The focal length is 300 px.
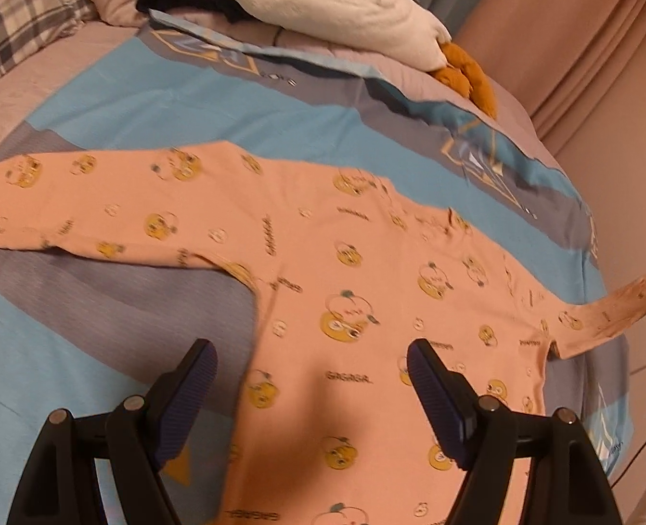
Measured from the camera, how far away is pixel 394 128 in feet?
1.491

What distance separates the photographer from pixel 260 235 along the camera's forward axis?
23.2cm

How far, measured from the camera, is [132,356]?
0.493 ft

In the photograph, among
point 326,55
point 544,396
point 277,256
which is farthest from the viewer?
point 326,55

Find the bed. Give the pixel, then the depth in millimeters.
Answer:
[74,375], 124 millimeters

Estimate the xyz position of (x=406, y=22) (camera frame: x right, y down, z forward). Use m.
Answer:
(0.175, -0.494, 0.443)

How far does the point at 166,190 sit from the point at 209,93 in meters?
0.198

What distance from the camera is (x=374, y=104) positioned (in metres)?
0.465

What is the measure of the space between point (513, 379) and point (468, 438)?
27.9 cm

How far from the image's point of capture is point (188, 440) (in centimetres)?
13.8

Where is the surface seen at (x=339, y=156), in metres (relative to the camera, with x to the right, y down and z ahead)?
(0.020, -0.128, 0.343)

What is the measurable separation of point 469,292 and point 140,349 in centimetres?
31.4

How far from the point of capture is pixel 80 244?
0.164 metres

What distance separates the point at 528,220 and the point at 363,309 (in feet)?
1.655

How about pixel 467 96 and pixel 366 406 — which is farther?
pixel 467 96

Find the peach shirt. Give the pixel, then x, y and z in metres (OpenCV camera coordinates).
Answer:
[363,316], at (0.033, 0.043, 0.232)

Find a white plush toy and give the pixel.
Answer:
(340,3)

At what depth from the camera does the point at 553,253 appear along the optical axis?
0.493m

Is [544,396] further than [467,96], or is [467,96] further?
[467,96]

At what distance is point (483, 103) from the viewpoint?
655mm
